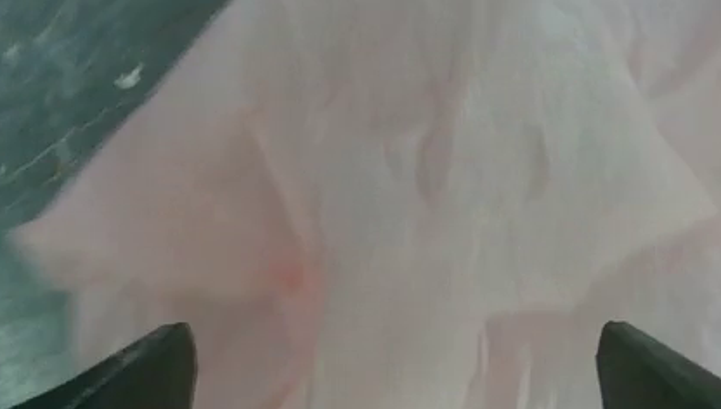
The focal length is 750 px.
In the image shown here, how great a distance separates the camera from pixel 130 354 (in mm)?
122

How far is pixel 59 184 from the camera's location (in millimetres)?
318

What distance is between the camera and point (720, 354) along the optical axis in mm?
236

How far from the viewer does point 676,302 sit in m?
0.236

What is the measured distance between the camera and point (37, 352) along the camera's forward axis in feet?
1.032

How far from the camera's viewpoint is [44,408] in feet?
0.329

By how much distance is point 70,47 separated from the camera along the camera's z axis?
1.054 ft

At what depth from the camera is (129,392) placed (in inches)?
4.46

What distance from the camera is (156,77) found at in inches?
12.95
